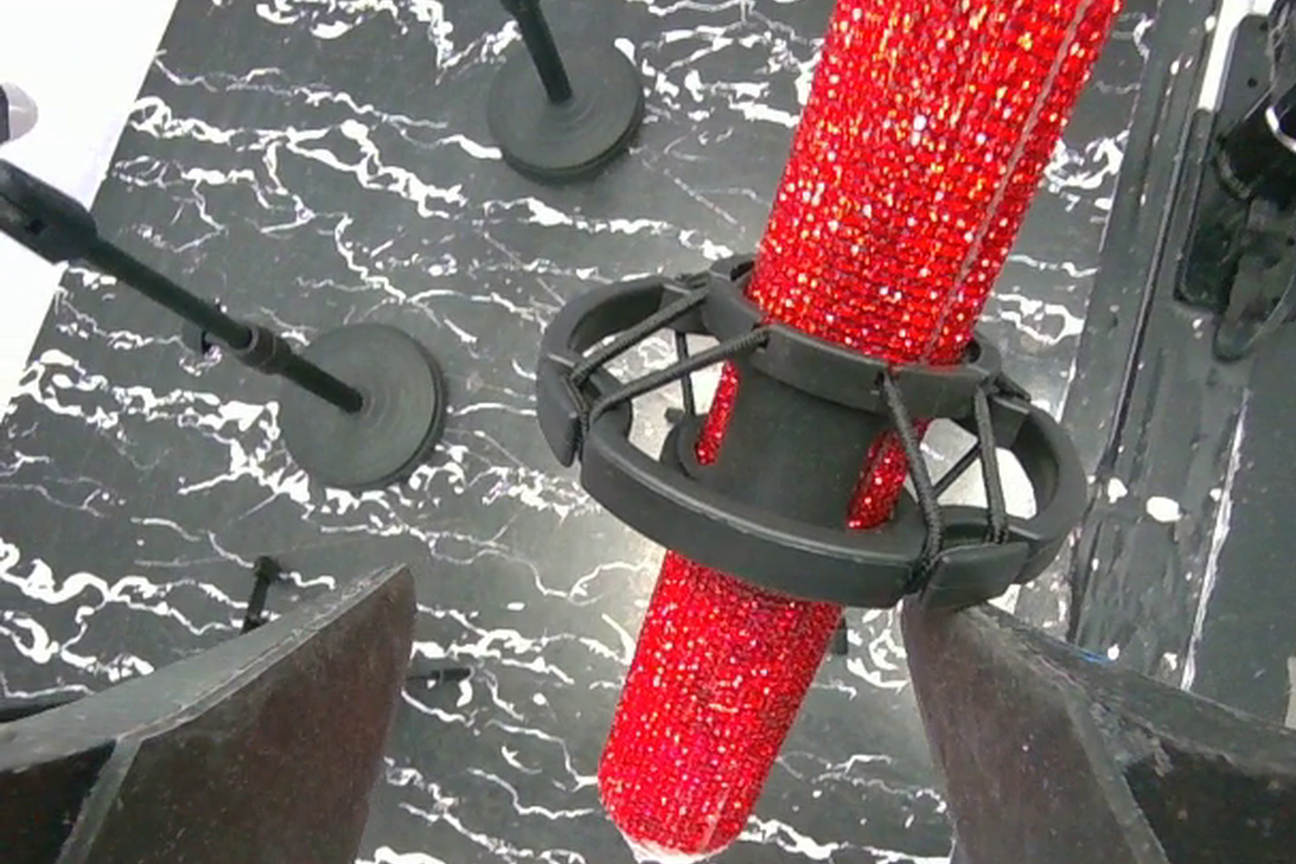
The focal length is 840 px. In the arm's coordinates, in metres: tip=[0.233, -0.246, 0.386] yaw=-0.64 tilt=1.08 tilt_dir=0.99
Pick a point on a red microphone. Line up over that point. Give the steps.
Red microphone: pixel (951, 75)
Where the gripper would land: (666, 597)
Offset right in the picture ≈ 0.045 m
Offset up in the picture ≈ 0.065 m
Picture right, in the arm's axes = (cos(yaw), sin(yaw)) = (cos(-0.64), sin(-0.64)) = (0.802, -0.597)
Picture up, in the arm's axes = (-sin(yaw), cos(yaw)) = (0.597, 0.802)
Move = offset right · picture right + offset up · picture up = 0.045 · (0.802, -0.597) + 0.065 · (0.597, 0.802) = (0.075, 0.025) m
Target = tip + move = (0.233, -0.246) + (0.075, 0.025) = (0.308, -0.221) m
Distance to move = √(0.075² + 0.025²) = 0.079 m
Lined up to begin with (within 0.02 m)? 0.079 ≥ 0.02, so no
